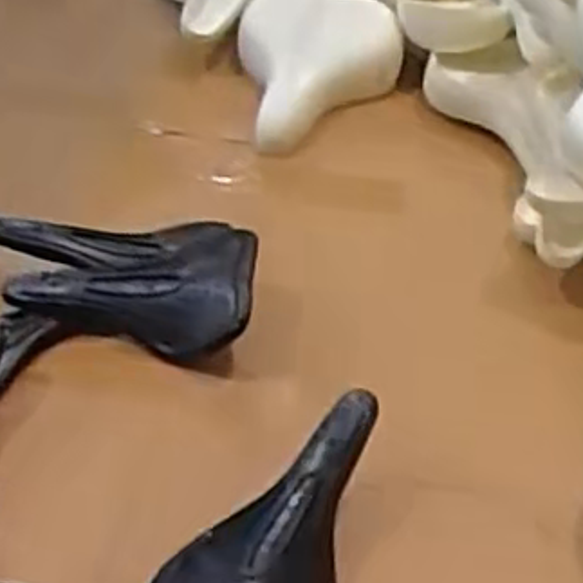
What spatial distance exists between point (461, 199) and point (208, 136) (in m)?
0.30

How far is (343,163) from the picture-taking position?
1.24 meters

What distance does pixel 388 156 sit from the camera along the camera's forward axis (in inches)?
48.90

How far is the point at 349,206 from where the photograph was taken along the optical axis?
3.924 ft

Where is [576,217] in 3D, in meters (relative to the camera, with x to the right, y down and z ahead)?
(0.262, -0.067, 1.017)

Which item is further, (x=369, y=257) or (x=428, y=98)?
(x=428, y=98)

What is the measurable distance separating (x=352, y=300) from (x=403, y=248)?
0.09m

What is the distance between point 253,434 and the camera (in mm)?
947

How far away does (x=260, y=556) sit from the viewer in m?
0.81

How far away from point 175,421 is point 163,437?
0.75 inches

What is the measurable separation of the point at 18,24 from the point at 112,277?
60.1 centimetres

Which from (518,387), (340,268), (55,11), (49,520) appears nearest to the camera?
(49,520)

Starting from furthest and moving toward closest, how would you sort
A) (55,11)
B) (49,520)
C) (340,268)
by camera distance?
(55,11) > (340,268) > (49,520)

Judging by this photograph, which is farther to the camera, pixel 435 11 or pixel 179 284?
pixel 435 11

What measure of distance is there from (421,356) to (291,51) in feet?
1.65

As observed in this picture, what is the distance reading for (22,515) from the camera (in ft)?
2.89

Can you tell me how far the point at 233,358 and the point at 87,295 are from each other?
144mm

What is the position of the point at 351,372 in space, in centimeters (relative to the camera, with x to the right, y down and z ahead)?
(5.4, 7.2, 101.6)

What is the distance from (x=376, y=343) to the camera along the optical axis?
104.1cm

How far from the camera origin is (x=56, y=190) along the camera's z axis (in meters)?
1.21

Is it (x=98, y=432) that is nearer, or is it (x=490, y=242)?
(x=98, y=432)

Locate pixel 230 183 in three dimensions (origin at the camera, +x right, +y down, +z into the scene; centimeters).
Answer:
(-6.7, -11.9, 123.5)

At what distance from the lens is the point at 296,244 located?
1153 mm
